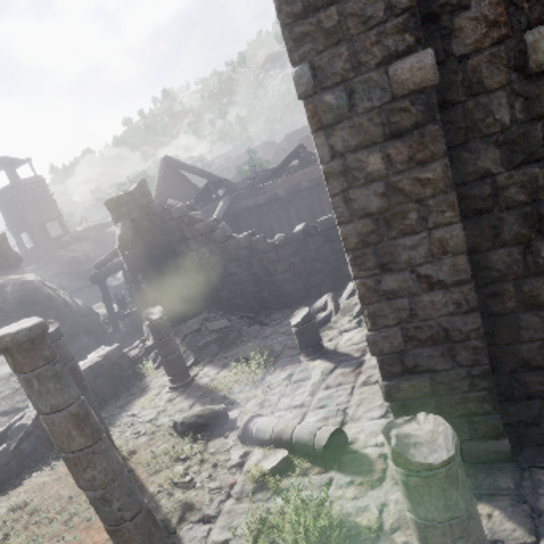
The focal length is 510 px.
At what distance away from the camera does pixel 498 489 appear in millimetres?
6297

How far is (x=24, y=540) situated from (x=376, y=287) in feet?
23.5

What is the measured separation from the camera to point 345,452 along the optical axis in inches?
314

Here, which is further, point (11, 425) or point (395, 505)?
point (11, 425)

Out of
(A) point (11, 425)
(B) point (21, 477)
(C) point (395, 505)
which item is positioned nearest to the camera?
(C) point (395, 505)

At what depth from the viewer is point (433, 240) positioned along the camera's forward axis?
6086 mm

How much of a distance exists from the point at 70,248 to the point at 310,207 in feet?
78.1

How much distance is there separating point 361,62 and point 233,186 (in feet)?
65.2

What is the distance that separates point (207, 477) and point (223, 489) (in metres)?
0.49

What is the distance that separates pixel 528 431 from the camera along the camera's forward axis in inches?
272

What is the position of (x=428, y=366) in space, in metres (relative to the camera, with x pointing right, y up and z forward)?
(1.95, -1.24, 6.60)

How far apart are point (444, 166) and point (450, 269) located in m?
1.15

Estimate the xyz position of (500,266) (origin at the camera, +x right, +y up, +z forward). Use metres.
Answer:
(2.61, 0.01, 6.33)

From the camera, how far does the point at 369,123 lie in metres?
5.87

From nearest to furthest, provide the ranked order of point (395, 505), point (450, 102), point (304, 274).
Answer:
point (450, 102)
point (395, 505)
point (304, 274)

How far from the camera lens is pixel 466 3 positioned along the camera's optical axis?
5.68 meters

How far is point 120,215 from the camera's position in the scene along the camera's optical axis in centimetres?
1822

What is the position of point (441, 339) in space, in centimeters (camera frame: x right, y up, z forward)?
(203, -87, 644)

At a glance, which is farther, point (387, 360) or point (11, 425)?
point (11, 425)

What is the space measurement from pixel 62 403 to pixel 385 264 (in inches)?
158

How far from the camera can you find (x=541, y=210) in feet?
19.8

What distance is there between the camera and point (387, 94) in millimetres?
5742

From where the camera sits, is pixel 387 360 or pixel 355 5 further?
pixel 387 360
